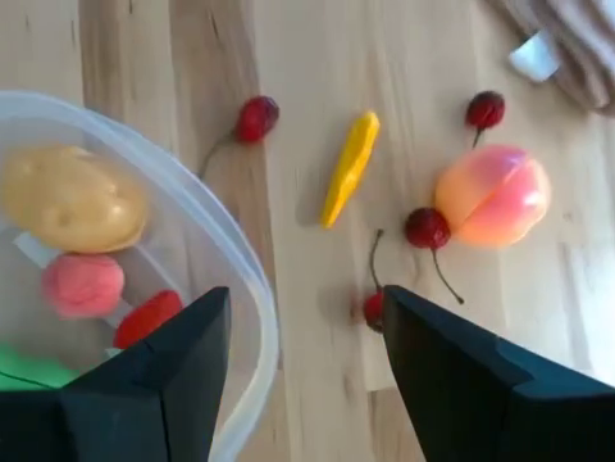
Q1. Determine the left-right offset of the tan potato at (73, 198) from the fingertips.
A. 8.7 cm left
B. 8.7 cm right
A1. A. 8.7 cm left

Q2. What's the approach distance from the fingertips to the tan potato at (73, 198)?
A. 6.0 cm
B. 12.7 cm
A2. A. 6.0 cm

